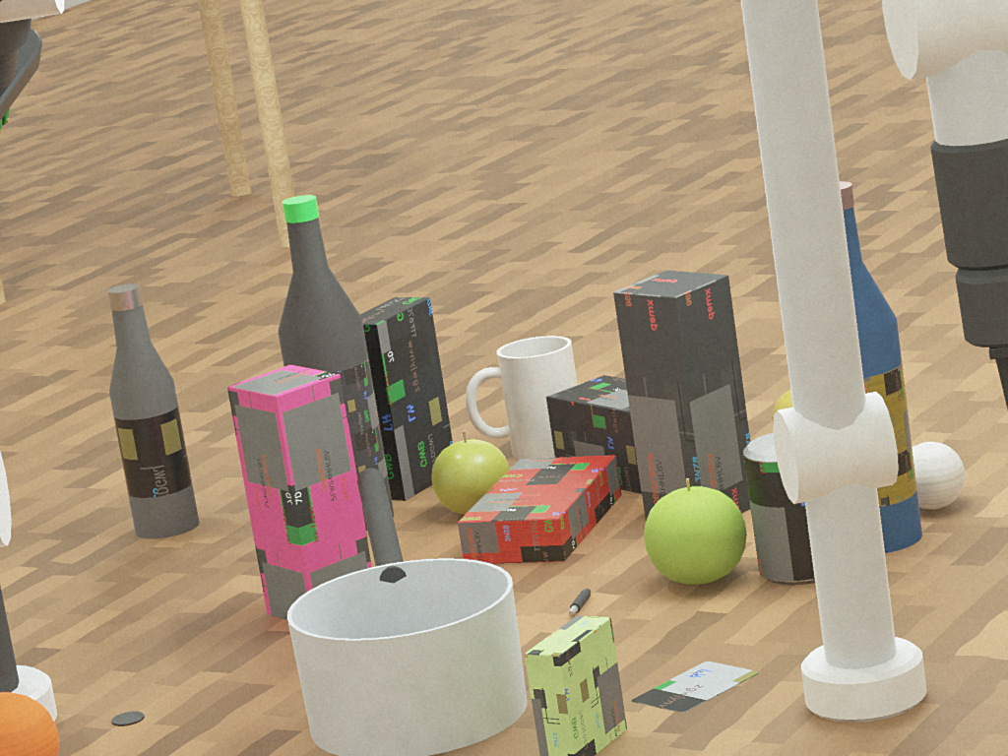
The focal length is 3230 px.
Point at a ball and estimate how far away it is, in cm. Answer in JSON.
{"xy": [937, 474], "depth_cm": 269.1}
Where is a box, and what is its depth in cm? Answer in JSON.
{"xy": [576, 688], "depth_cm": 228.3}
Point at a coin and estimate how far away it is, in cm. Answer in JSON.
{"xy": [127, 719], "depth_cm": 251.5}
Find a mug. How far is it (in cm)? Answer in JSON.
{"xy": [527, 392], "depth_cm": 300.9}
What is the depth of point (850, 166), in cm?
404.8
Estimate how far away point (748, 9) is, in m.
2.19
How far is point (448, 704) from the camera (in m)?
2.35
